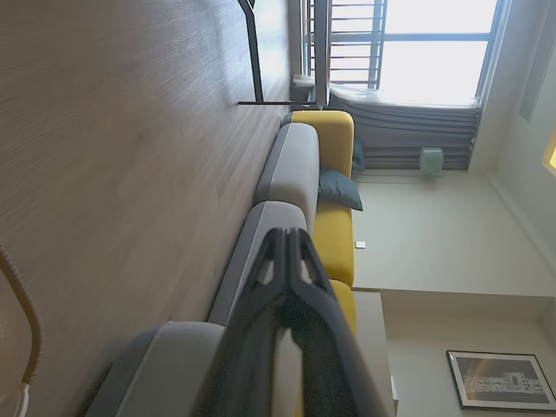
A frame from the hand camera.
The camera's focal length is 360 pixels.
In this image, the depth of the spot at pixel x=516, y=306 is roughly 2.36 meters.
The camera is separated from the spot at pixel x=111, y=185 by 0.81 meters.
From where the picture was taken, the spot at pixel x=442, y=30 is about 3.37 meters away.
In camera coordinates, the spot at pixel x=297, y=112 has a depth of 3.09 meters.
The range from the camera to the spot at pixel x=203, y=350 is 0.76 meters.
